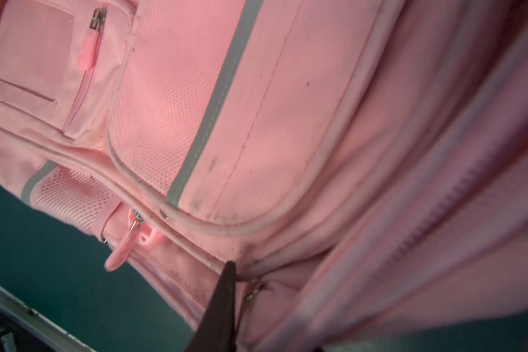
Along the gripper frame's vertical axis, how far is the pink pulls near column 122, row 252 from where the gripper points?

In the gripper's frame, the vertical correction needed to align with the pink pulls near column 122, row 252 is 2.7cm down.

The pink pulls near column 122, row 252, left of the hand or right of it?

The pink pulls near column 122, row 252 are positioned to the gripper's left.

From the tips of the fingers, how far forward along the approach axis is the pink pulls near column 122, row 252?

To be level with the pink pulls near column 122, row 252, the gripper must still advance 3.8cm.

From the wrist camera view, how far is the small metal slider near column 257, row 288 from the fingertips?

From the fingertips, the distance to the small metal slider near column 257, row 288 comes to 0.7cm.

